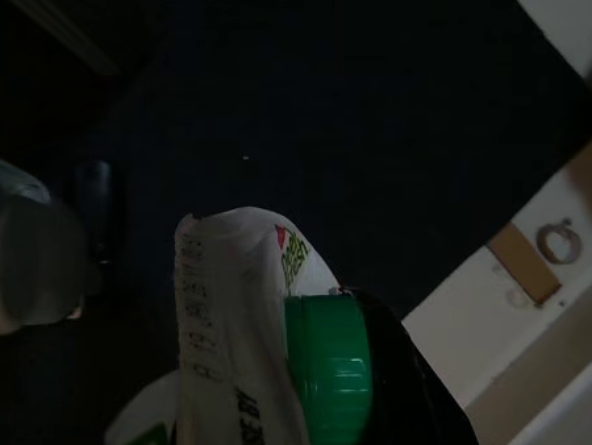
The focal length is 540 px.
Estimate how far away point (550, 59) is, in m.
0.703
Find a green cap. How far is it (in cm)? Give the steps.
Position in the image: (328, 374)
Edges: (294, 385), (371, 378)
Apparent span = √((371 - 294)² + (385 - 378)²) = 77 px
Real span ≈ 1.1 cm
Distance from the camera = focal length · real span / apparent span = 540 · 1.1 / 77 = 7.7 cm
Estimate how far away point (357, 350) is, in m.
0.073
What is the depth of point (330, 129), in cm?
67.4
